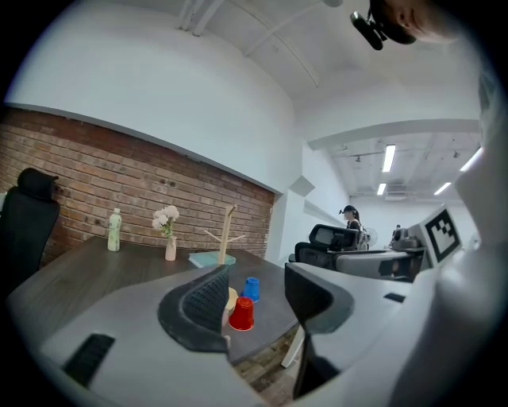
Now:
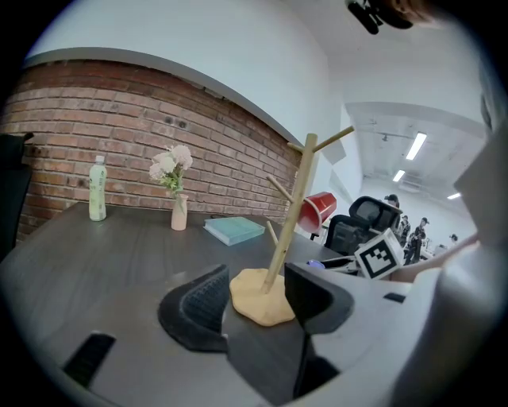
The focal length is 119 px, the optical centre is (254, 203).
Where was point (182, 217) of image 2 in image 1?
[173, 251]
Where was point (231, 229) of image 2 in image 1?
[208, 260]
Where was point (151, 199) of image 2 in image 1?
[150, 238]
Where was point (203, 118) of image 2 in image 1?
[187, 178]
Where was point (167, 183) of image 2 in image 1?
[163, 230]
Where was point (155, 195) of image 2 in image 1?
[154, 236]
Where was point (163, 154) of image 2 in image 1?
[160, 212]
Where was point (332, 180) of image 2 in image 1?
[309, 208]
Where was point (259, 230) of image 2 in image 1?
[230, 261]
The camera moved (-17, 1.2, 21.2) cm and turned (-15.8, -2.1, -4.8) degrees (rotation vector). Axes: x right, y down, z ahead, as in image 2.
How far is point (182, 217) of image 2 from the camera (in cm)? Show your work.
Same point in image 1: (173, 251)
Lens distortion: too large to triangulate
Depth: about 41.1 cm
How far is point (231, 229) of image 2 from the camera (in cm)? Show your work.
Same point in image 1: (208, 260)
Lens distortion: too large to triangulate
Depth: about 48.5 cm
